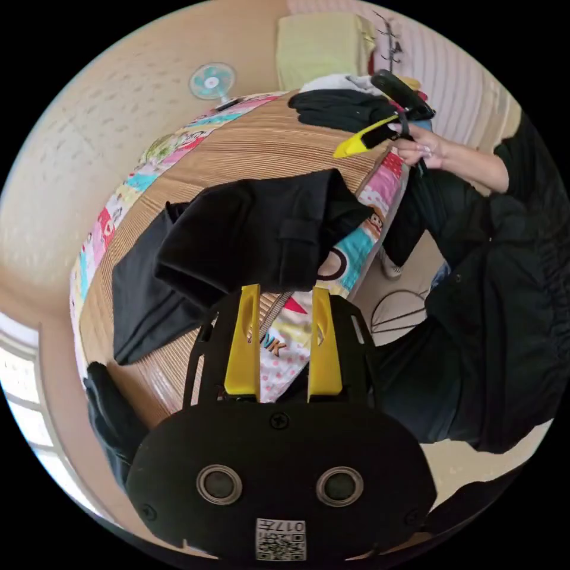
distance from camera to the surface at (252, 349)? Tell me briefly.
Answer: The camera sees the surface at (252, 349) at a depth of 7.7 cm.
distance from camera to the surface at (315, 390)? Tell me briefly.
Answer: The camera sees the surface at (315, 390) at a depth of 6.2 cm.
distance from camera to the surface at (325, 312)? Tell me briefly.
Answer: The camera sees the surface at (325, 312) at a depth of 9.8 cm.
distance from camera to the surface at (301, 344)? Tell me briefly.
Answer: The camera sees the surface at (301, 344) at a depth of 21.8 cm.
